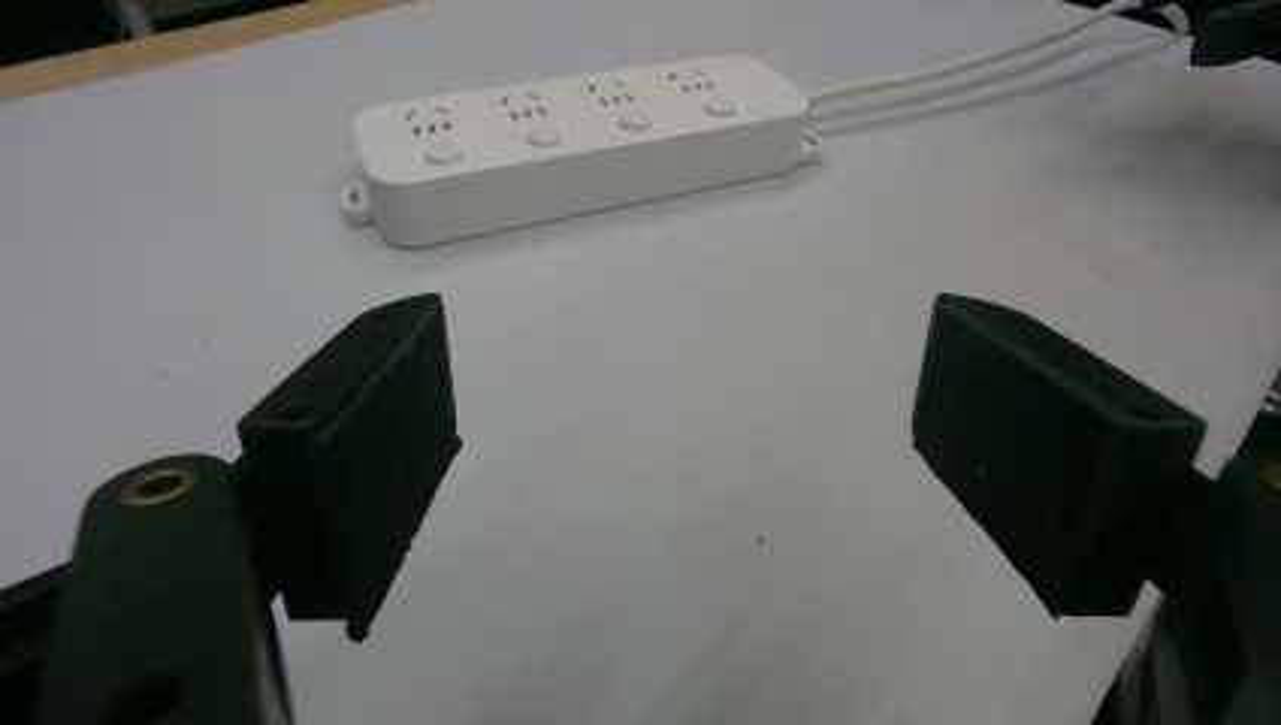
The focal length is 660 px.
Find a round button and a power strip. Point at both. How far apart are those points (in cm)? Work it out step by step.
Round button: at (442, 155), depth ~ 25.9 cm
Power strip: at (487, 161), depth ~ 26.1 cm
Gap in the image plane ~ 1.7 cm
Depth gap = 26.1 - 25.9 = 0.2 cm
Distance = sqrt(gap in the image plane**2 + depth gap**2) = sqrt(1.7**2 + 0.2**2) = 1.7 cm
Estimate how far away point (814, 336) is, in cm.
24.4
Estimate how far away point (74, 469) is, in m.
0.193
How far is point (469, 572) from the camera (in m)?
0.176
